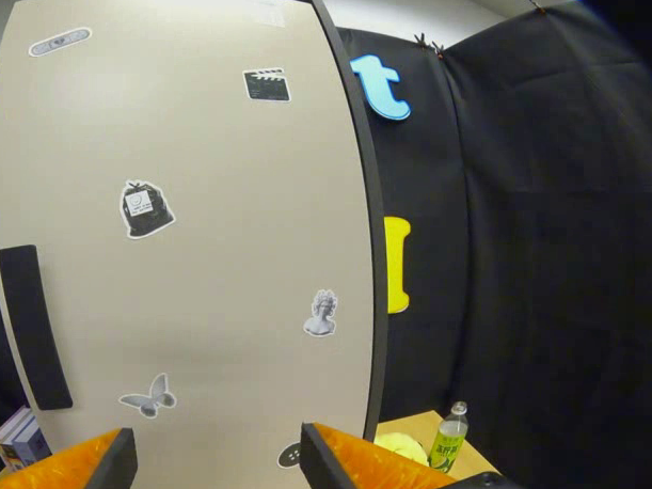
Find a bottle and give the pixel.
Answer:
[449,437]

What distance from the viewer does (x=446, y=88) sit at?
0.987 m

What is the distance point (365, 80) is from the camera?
881 mm

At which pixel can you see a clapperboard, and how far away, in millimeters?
[268, 85], 291 millimeters

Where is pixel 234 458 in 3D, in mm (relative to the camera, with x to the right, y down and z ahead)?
(-74, 237, 271)

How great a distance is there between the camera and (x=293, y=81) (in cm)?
30.5

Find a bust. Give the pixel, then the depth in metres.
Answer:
[320, 313], 0.316 metres

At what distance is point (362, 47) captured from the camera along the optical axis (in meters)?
0.896

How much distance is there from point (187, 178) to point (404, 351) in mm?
898

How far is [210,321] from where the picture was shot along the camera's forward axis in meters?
0.260

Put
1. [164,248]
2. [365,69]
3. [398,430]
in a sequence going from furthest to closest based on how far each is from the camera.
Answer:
[365,69] → [398,430] → [164,248]

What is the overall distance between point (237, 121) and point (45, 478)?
30.0cm

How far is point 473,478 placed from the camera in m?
0.075

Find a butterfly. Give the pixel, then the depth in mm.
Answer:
[150, 399], 230 mm

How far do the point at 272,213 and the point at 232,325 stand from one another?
4.40 inches

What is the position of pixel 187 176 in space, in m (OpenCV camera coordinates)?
(-0.103, -0.063, 0.251)

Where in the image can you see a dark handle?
[35, 327]

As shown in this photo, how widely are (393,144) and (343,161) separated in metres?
0.655

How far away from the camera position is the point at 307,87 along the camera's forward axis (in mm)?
312

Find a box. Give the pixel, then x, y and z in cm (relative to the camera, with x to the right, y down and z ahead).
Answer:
(20, 440), at (-41.6, 32.5, 27.8)

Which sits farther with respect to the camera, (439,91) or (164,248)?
(439,91)

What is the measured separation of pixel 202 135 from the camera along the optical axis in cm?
25.8

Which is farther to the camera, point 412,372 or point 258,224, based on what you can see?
point 412,372
